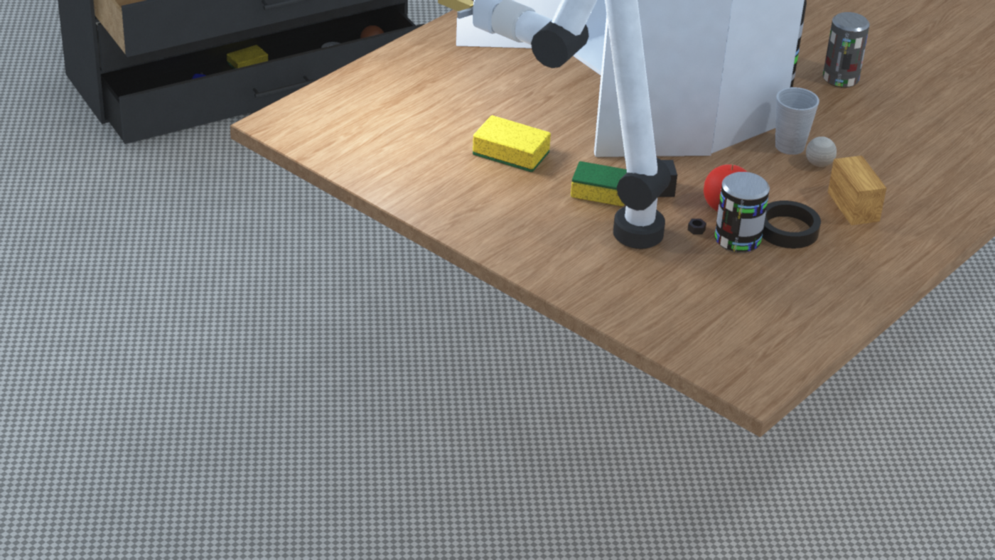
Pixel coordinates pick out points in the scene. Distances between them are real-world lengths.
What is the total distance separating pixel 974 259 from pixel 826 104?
140.0cm

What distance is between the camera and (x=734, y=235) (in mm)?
2961

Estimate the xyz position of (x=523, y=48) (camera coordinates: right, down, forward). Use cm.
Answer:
(4.7, -42.3, 345.7)

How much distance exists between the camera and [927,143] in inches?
128.54

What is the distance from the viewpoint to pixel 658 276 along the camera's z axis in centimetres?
292.6

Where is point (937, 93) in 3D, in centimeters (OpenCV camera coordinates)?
(79.1, -33.5, 339.8)

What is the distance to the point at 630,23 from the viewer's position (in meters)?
2.786

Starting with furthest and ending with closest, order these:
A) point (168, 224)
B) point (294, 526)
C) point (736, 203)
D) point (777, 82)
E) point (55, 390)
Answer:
point (168, 224)
point (55, 390)
point (294, 526)
point (777, 82)
point (736, 203)

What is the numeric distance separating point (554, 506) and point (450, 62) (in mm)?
983

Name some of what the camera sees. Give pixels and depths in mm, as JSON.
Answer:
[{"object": "ball", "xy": [821, 151], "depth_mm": 3156}]

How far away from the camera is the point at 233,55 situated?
512.4cm

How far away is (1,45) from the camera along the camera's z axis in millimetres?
5190

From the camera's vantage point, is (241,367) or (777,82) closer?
(777,82)

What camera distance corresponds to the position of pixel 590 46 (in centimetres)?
345.9

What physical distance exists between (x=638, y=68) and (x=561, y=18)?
150 mm

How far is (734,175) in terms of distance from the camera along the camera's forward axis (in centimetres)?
295.9

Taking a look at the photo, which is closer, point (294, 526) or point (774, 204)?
point (774, 204)

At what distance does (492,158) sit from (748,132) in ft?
1.469
